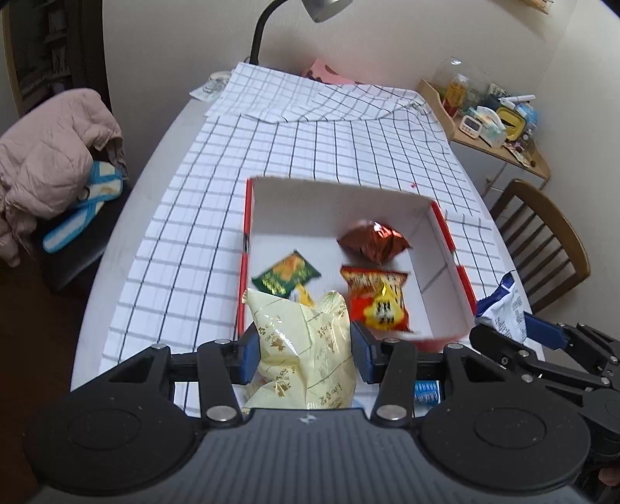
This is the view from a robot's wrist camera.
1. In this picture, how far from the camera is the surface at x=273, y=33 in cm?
About 79.8 centimeters.
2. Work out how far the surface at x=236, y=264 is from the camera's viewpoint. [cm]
About 40.9 centimeters.
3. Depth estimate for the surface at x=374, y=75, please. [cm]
About 93.7 centimeters.
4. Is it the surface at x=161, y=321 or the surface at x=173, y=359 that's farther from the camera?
The surface at x=161, y=321.
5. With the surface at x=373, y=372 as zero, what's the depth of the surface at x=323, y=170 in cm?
About 47.8 centimeters.
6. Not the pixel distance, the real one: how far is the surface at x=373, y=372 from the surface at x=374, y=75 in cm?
About 114.5 centimeters.
